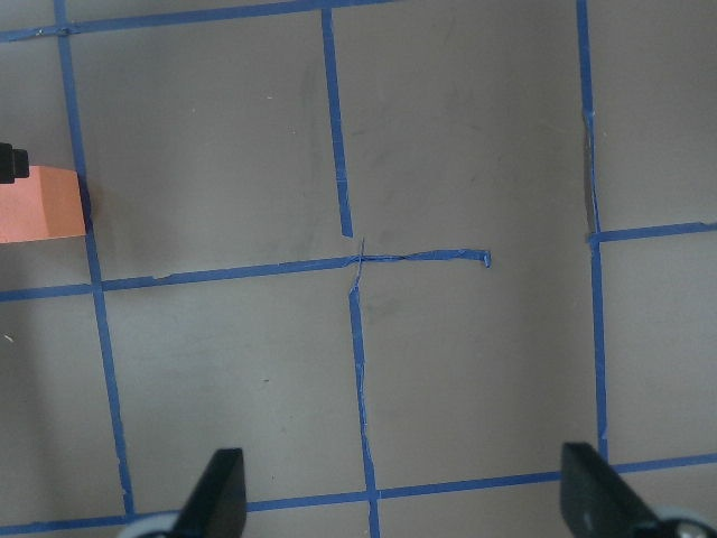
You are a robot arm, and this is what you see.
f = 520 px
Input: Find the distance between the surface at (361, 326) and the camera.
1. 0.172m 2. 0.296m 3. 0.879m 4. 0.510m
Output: 4. 0.510m
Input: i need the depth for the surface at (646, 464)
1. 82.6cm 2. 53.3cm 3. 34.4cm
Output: 2. 53.3cm
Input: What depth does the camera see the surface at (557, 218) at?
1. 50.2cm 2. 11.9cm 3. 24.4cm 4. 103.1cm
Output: 1. 50.2cm
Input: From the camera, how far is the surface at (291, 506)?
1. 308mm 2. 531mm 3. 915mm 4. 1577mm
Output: 2. 531mm
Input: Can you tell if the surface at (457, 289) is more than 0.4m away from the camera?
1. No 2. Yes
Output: 2. Yes
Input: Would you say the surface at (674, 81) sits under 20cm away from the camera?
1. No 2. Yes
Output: 1. No
